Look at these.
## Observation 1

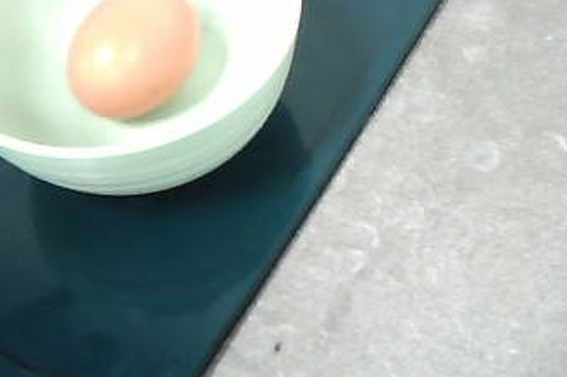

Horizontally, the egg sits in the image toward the left.
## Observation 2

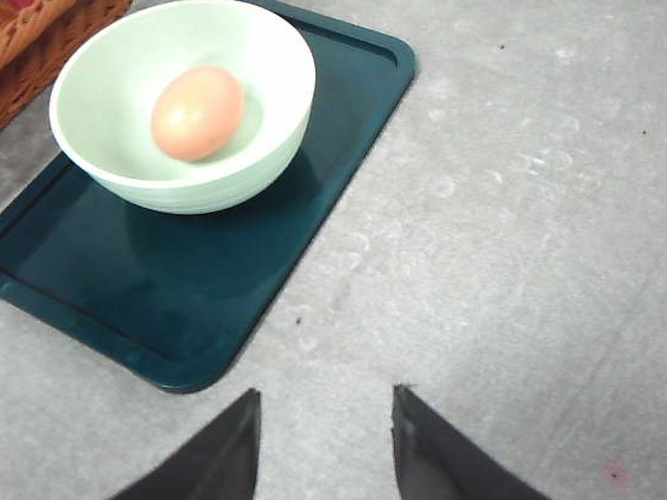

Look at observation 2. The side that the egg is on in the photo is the left.
